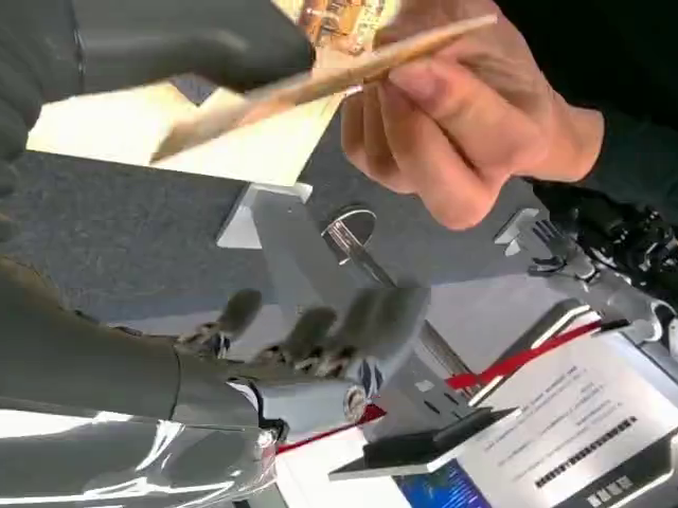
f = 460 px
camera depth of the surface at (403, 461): 1.04m
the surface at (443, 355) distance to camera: 1.72m
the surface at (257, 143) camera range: 0.48m
